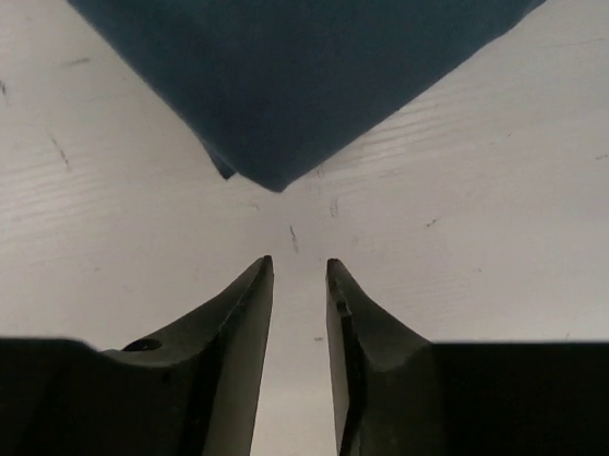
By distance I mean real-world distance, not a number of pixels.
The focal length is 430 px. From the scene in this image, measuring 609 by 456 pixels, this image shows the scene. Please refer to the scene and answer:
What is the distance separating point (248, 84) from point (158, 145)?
0.047 m

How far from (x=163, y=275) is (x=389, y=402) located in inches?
7.13

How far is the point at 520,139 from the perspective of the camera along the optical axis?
17.2cm

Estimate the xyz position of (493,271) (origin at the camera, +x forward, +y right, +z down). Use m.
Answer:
(0.212, 0.096, 0.022)

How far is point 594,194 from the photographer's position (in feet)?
0.615

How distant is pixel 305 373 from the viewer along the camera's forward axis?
0.838ft

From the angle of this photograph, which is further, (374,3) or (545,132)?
(545,132)

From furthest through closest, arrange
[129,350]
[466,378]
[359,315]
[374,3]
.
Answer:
[374,3], [359,315], [129,350], [466,378]

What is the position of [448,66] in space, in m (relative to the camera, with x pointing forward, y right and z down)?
(0.153, 0.052, -0.059)

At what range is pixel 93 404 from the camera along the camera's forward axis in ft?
0.145

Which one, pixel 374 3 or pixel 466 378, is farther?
pixel 374 3

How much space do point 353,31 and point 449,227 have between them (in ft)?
0.328

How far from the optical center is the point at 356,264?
0.685ft

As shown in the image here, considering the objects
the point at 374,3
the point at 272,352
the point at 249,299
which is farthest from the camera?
the point at 272,352

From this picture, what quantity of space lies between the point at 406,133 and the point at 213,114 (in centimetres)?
7.6

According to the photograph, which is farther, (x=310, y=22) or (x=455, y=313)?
(x=455, y=313)

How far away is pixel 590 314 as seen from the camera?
0.758 ft

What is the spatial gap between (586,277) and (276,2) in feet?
0.657

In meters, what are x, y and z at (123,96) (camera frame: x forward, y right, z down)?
(0.161, -0.068, -0.049)

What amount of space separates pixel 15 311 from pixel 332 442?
0.214 metres

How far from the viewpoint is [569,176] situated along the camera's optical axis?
182 mm

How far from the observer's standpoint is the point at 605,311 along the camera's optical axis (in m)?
0.230

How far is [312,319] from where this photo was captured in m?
0.230
